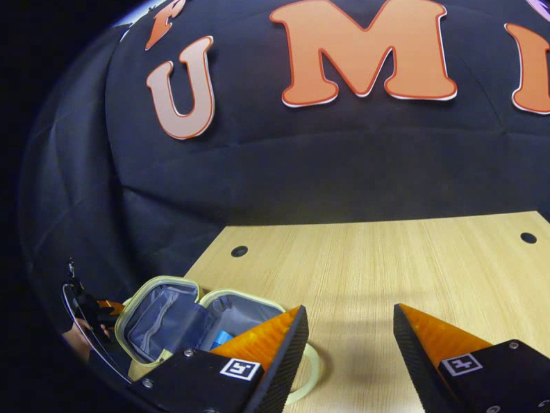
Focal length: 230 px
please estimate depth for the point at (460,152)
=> Roughly 34.3 centimetres from the viewpoint.
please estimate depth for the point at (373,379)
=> Roughly 22.1 centimetres from the viewpoint.
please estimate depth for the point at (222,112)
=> Roughly 47.5 centimetres from the viewpoint.
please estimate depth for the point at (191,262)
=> Roughly 78.5 centimetres from the viewpoint.
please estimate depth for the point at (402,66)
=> Roughly 28.4 centimetres from the viewpoint.
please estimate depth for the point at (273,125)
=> Roughly 45.8 centimetres from the viewpoint.
